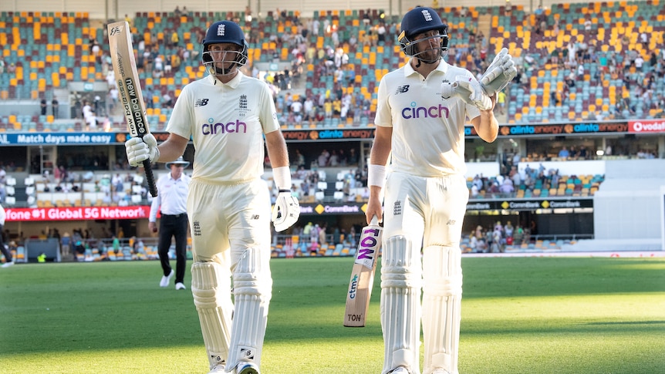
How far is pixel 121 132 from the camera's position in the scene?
1553 inches

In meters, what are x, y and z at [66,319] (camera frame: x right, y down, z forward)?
(-3.26, 1.63, 11.50)

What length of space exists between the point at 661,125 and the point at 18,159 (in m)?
27.9

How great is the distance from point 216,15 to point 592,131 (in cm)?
1958

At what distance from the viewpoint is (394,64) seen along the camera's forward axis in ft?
145

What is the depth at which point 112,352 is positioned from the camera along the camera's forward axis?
27.1 feet

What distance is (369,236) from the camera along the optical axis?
262 inches

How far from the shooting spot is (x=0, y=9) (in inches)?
1833

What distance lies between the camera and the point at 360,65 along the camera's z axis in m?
44.3

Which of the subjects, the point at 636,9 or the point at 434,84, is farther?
the point at 636,9

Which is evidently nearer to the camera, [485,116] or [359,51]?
[485,116]

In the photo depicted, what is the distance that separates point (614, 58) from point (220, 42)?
129ft

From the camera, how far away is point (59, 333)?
9.96 meters

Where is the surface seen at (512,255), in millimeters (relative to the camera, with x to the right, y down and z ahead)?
(6545, 2494, 34094)

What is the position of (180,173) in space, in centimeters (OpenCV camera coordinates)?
(-251, -22, 1554)

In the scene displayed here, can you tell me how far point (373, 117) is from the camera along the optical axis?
42.0 m

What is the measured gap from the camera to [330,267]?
82.4 ft

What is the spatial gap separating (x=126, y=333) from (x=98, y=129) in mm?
31154

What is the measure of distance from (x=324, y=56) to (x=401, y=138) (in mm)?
38810

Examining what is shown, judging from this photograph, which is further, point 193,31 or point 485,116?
point 193,31

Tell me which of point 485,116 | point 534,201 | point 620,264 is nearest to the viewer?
point 485,116

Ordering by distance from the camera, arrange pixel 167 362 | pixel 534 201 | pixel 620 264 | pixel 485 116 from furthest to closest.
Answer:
pixel 534 201 > pixel 620 264 > pixel 167 362 > pixel 485 116

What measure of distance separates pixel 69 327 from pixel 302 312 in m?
3.02
